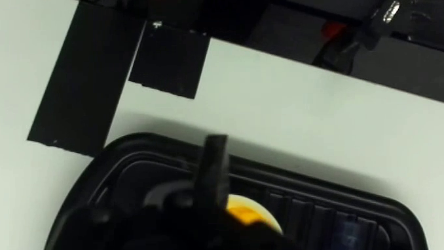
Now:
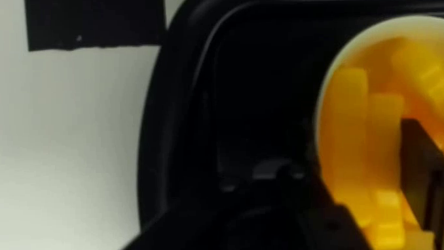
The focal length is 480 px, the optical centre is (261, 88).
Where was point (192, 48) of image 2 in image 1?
[109, 164]
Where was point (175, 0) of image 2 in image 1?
[112, 137]
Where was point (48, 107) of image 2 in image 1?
[22, 173]
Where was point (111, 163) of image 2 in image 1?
[43, 214]
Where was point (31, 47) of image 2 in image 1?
[28, 138]
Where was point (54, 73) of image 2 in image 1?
[34, 155]
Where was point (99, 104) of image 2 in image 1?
[51, 179]
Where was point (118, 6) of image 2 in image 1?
[82, 131]
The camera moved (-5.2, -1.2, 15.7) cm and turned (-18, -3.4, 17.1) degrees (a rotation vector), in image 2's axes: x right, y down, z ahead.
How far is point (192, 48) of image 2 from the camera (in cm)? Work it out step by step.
In image 1: (109, 164)
Lens distortion: small
Without the rotation = (109, 164) rotated by (18, 3.4, -17.1) degrees = (147, 50)
Disparity in x = 147 − 192 = -45 px
Pixels from centre = 147 − 261 = -114 px
Depth = (focal length × move right − pixels from centre × move ahead) ÷ disparity = (480 × (-5.2) − (-114) × 15.7) ÷ (-45) = (-2496 − (-1789.8)) ÷ (-45) = -706.2 ÷ (-45) = 15.7 cm
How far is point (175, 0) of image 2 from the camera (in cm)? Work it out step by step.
In image 1: (112, 137)
Lens distortion: small
Without the rotation = (112, 137) rotated by (18, 3.4, -17.1) degrees = (140, 25)
Disparity in x = 140 − 175 = -35 px
Pixels from centre = 140 − 261 = -121 px
Depth = (focal length × move right − pixels from centre × move ahead) ÷ disparity = (480 × (-5.2) − (-121) × 15.7) ÷ (-35) = (-2496 − (-1899.7)) ÷ (-35) = -596.3 ÷ (-35) = 17.0 cm
